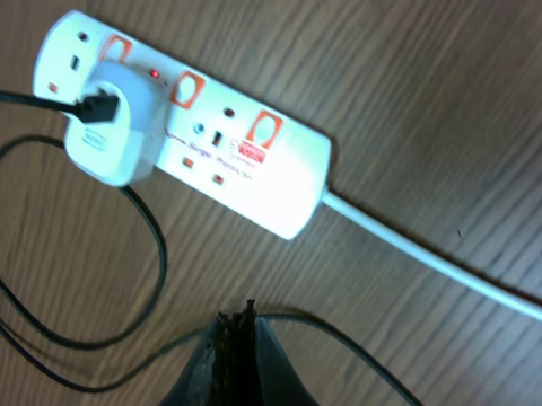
camera distance the spot at (353, 358) minus the spot at (341, 70) - 4 cm
the spot at (280, 280) z-depth - 26 cm
the spot at (278, 70) distance to camera - 23 cm
